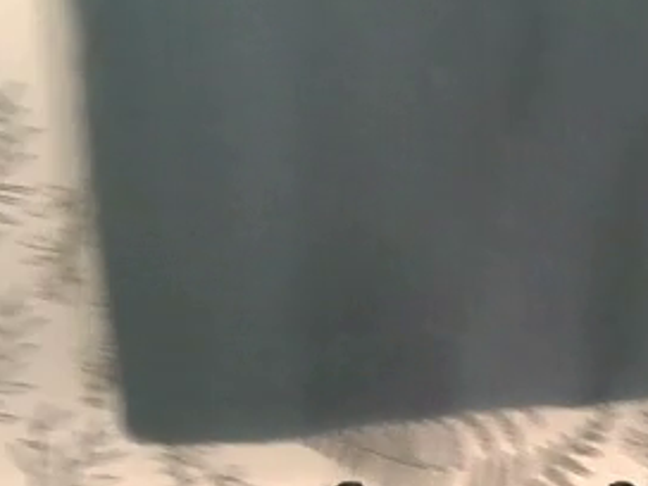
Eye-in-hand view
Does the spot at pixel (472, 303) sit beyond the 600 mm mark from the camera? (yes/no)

no

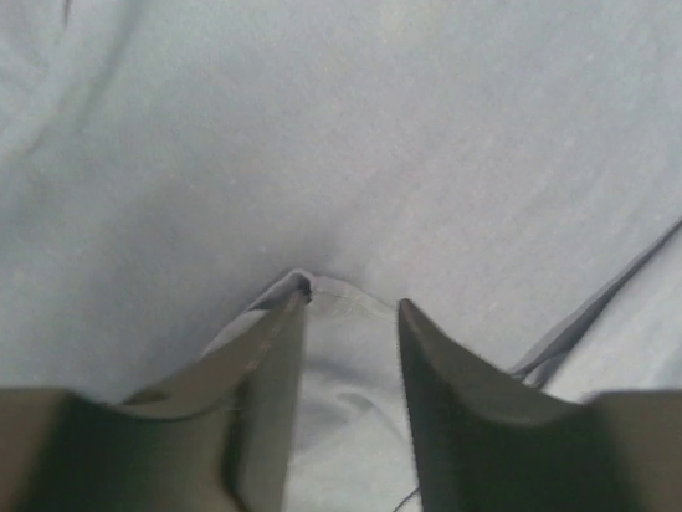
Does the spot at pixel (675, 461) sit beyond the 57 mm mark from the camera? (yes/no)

no

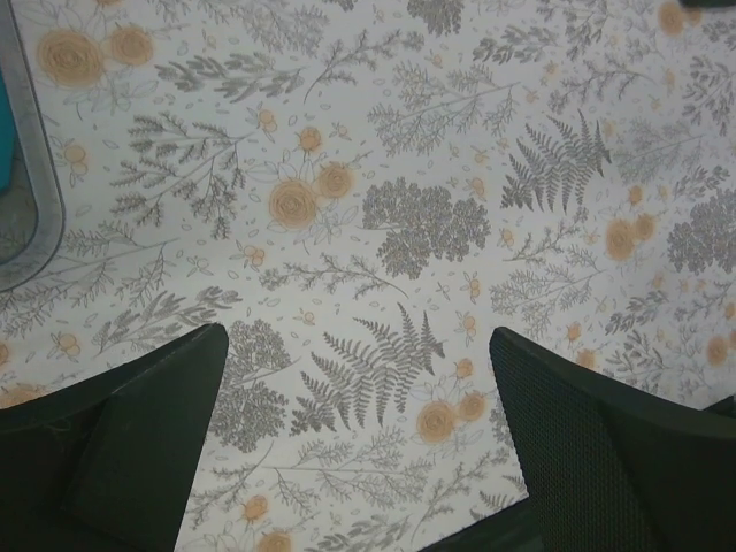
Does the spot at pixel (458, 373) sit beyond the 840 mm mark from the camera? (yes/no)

no

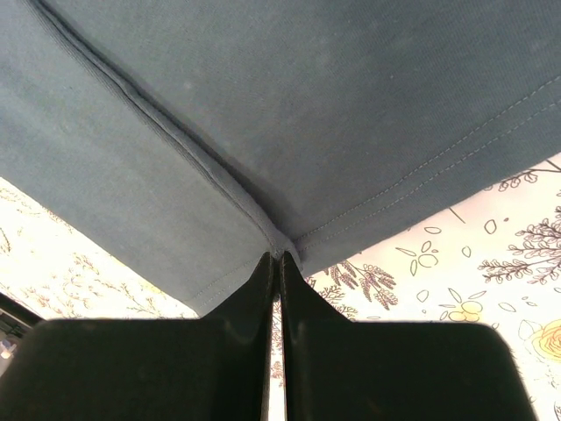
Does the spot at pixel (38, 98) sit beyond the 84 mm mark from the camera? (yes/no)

yes

